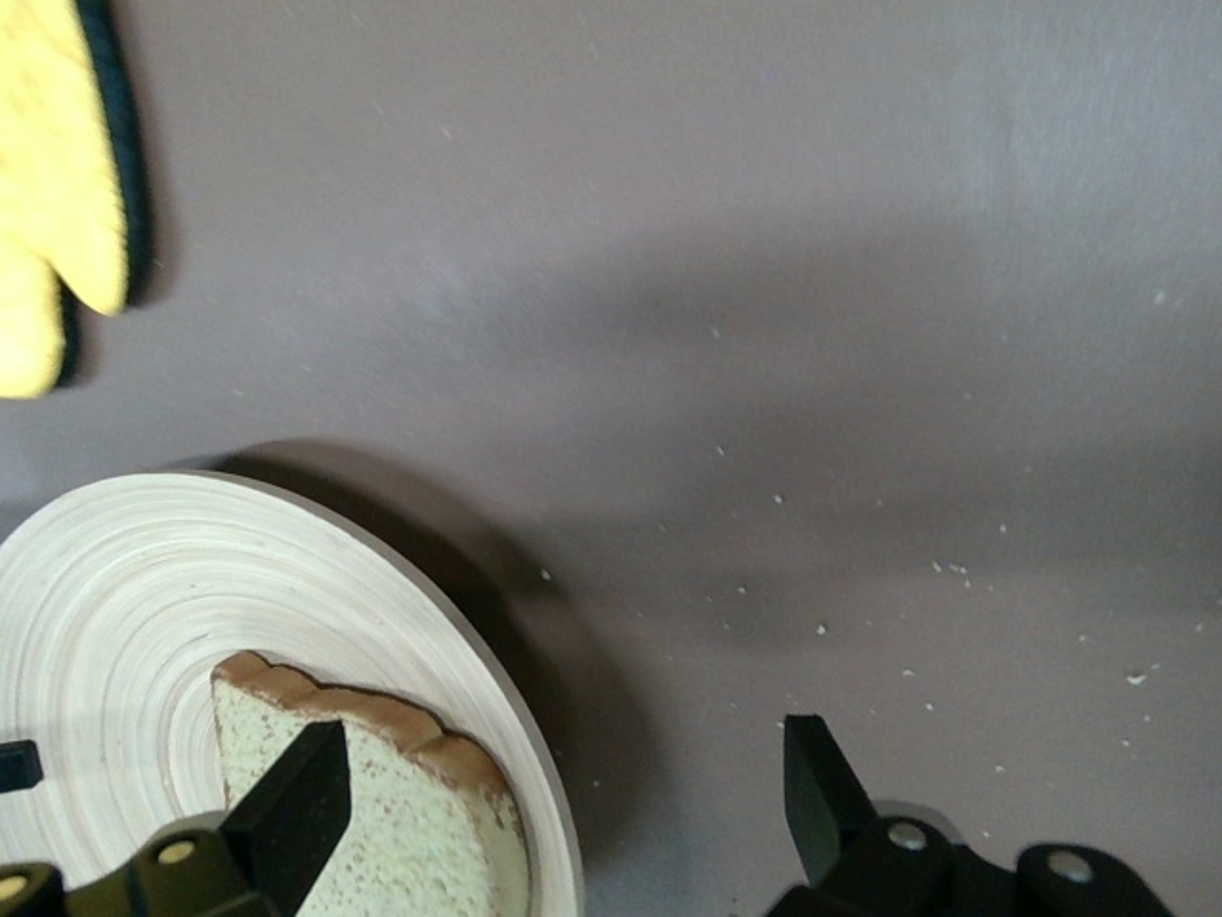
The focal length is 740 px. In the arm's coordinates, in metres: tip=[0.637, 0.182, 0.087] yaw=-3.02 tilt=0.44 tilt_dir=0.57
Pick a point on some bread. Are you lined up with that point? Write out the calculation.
Bread: pixel (430, 845)
Where the gripper would land: (686, 567)
Offset right in the picture ≈ -0.079 m
Offset up in the picture ≈ -0.103 m
Picture right, in the arm's axes = (cos(yaw), sin(yaw)) = (cos(-3.02), sin(-3.02)) = (-0.993, -0.121)
Picture up, in the arm's axes = (-sin(yaw), cos(yaw)) = (0.121, -0.993)
Move = offset right * picture right + offset up * picture up = -0.079 * (-0.993, -0.121) + (-0.103) * (0.121, -0.993) = (0.066, 0.112) m
Target = tip + move = (0.637, 0.182) + (0.066, 0.112) = (0.703, 0.294) m
Distance to move = sqrt(0.066^2 + 0.112^2) = 0.130 m
Lined up (within 0.02 m)? 0.130 >= 0.02, so no
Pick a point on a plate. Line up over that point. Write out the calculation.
Plate: pixel (142, 577)
Where the gripper would land: (686, 567)
Offset right in the picture ≈ -0.226 m
Offset up in the picture ≈ -0.030 m
Picture right, in the arm's axes = (cos(yaw), sin(yaw)) = (cos(-3.02), sin(-3.02)) = (-0.993, -0.121)
Picture up, in the arm's axes = (-sin(yaw), cos(yaw)) = (0.121, -0.993)
Move = offset right * picture right + offset up * picture up = -0.226 * (-0.993, -0.121) + (-0.030) * (0.121, -0.993) = (0.221, 0.057) m
Target = tip + move = (0.637, 0.182) + (0.221, 0.057) = (0.858, 0.239) m
Distance to move = sqrt(0.221^2 + 0.057^2) = 0.228 m
Lined up to begin with (within 0.02 m)? 0.228 >= 0.02, so no
